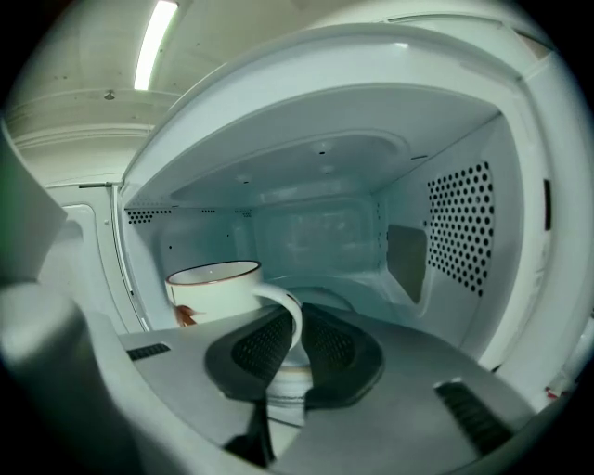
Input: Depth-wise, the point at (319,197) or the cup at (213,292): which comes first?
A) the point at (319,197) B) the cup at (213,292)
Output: B) the cup at (213,292)
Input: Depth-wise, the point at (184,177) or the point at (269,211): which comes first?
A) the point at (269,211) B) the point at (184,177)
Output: B) the point at (184,177)
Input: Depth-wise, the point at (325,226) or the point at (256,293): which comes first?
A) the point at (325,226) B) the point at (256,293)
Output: B) the point at (256,293)
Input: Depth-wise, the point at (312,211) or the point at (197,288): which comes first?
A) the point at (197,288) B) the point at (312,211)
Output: A) the point at (197,288)
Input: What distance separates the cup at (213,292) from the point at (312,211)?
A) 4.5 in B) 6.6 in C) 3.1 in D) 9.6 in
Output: D) 9.6 in
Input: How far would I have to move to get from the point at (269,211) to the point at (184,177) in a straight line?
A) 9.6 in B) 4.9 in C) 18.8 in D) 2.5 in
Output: A) 9.6 in
